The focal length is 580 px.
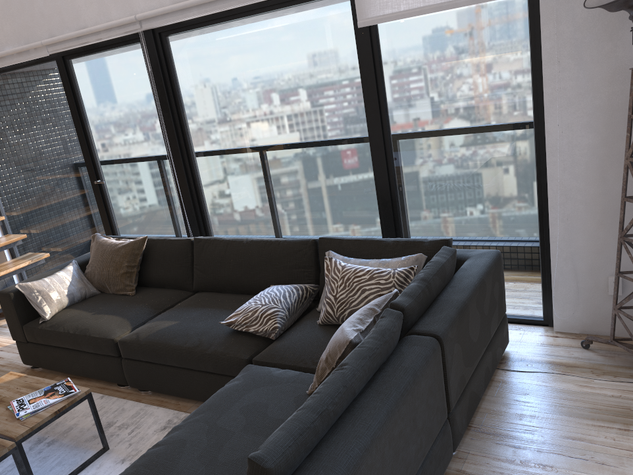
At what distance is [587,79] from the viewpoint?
9.20 feet

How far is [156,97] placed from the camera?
13.6ft

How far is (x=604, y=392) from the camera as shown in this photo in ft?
8.78

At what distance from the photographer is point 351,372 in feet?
6.24

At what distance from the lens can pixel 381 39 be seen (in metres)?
3.33

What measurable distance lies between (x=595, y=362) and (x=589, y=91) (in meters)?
1.34

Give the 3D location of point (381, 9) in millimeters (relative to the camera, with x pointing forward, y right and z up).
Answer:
(3176, 353, 1229)

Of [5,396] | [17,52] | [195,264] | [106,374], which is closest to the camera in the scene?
[5,396]

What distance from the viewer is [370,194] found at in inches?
145

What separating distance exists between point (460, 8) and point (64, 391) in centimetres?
276

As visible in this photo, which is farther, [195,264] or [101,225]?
[101,225]

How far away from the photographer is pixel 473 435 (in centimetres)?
253

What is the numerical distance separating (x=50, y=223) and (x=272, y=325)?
11.2ft

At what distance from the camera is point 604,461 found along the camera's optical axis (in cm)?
226

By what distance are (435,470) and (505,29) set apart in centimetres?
216

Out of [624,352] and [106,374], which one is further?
[106,374]

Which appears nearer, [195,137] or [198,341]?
[198,341]

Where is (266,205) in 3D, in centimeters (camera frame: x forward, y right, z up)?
(413, -35, 22)

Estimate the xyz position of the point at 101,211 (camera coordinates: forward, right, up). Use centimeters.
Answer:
(499, -184, 22)

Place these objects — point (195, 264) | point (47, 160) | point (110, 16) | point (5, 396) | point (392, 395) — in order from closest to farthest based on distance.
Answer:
point (392, 395), point (5, 396), point (195, 264), point (110, 16), point (47, 160)

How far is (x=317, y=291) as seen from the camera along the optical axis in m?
3.31

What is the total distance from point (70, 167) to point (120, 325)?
7.05ft

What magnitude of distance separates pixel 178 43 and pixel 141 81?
1.59 ft
